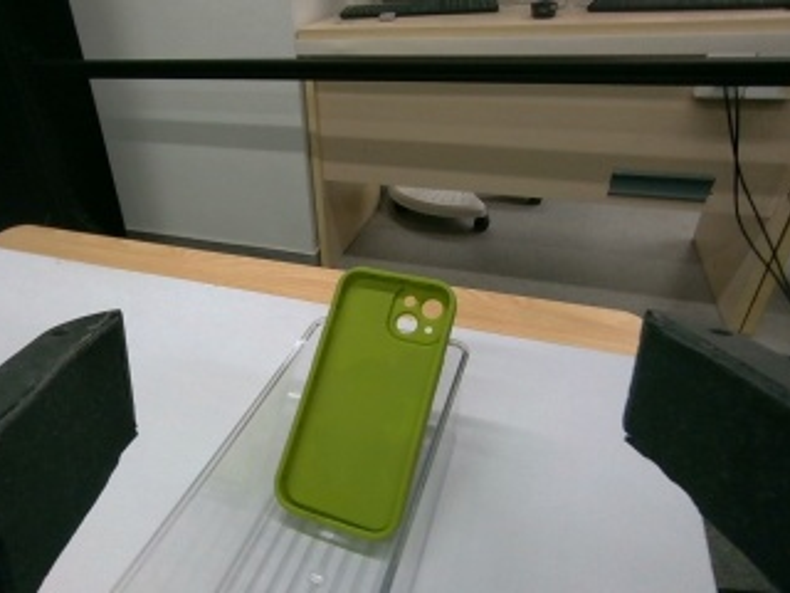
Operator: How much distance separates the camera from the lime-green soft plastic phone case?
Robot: 31.0 cm
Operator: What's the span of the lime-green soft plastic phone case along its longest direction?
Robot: 15.1 cm
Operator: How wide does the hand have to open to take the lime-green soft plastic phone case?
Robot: 7.4 cm
